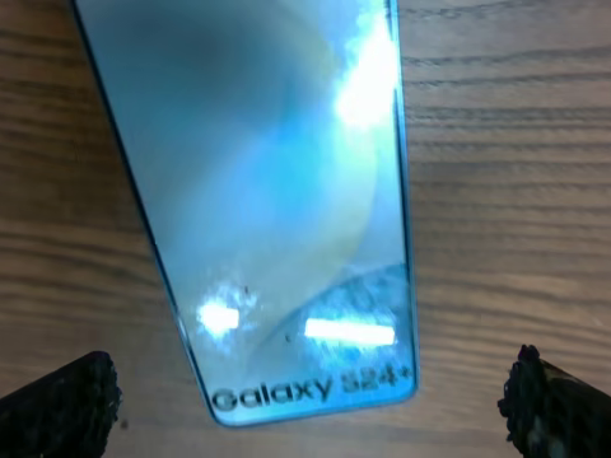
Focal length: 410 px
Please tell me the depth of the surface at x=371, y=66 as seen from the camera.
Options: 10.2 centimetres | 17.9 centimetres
10.2 centimetres
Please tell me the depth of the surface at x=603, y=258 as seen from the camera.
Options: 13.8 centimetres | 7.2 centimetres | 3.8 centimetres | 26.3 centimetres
13.8 centimetres
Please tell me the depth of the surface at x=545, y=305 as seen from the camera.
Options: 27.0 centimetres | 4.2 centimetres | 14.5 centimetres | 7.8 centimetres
14.5 centimetres
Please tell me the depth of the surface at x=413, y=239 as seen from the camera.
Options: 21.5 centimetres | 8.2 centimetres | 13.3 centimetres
13.3 centimetres
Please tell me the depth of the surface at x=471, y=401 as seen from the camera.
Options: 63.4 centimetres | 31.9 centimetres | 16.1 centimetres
16.1 centimetres
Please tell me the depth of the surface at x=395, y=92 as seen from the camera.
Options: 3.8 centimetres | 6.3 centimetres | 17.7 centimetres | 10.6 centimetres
10.6 centimetres
